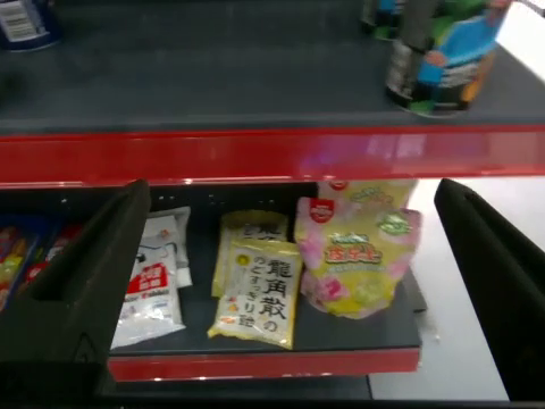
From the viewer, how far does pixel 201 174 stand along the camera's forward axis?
0.279 metres

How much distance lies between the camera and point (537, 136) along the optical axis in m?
0.287

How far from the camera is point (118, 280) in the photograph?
95 mm

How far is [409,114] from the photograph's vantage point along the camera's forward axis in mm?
284

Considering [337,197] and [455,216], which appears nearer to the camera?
[455,216]

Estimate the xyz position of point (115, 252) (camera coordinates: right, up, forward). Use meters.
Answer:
(-0.040, -0.012, 0.092)

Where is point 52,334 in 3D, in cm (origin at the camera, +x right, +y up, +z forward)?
(-4.0, -2.4, 6.7)

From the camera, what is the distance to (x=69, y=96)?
0.304 m

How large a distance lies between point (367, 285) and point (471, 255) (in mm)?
509

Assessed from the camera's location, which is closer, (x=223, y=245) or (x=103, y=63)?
(x=103, y=63)

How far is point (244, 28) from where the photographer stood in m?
0.421

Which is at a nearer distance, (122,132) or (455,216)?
(455,216)

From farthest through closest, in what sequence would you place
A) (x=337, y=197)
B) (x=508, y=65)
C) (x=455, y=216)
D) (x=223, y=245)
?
(x=223, y=245)
(x=337, y=197)
(x=508, y=65)
(x=455, y=216)

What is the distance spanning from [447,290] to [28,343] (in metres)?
1.423

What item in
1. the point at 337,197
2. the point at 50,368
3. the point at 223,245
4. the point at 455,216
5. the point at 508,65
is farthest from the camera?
the point at 223,245

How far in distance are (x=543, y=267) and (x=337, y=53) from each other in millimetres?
325

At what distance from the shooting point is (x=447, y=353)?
1173mm

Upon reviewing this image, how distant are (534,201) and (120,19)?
178.3 centimetres

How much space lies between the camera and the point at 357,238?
54.2 cm

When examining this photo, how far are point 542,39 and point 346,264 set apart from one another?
297.9cm

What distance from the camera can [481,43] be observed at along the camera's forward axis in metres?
0.245

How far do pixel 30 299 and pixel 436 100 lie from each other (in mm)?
279

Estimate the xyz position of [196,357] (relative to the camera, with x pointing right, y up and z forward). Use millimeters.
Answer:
(-118, -237, 574)
